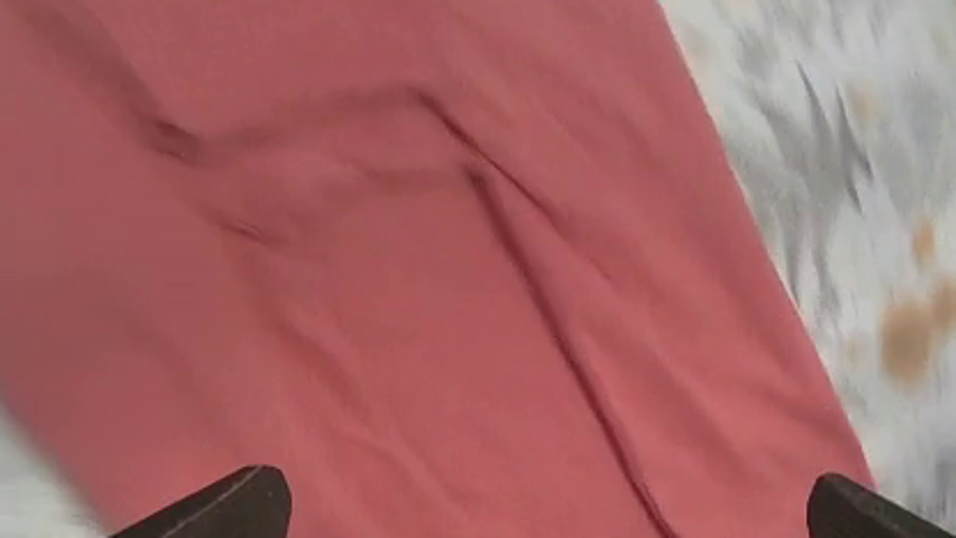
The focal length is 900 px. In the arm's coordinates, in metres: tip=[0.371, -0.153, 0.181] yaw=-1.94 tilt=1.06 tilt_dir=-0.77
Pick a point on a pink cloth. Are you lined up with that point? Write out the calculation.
Pink cloth: at (442, 267)
Where the gripper would land if lowered vertically: (253, 461)
Offset right in the image ≈ 0.062 m
Offset up in the image ≈ 0.066 m
Image right, in the arm's axes = (cos(yaw), sin(yaw)) = (cos(-1.94), sin(-1.94)) = (-0.361, -0.933)
Image up, in the arm's axes = (-sin(yaw), cos(yaw)) = (0.933, -0.361)
Move = offset right · image right + offset up · image up = 0.062 · (-0.361, -0.933) + 0.066 · (0.933, -0.361) = (0.039, -0.082) m
Target = tip + move = (0.371, -0.153) + (0.039, -0.082) = (0.410, -0.235) m
Length of the move = √(0.039² + (-0.082)²) = 0.091 m
Lined up (within 0.02 m)? 0.091 ≥ 0.02, so no
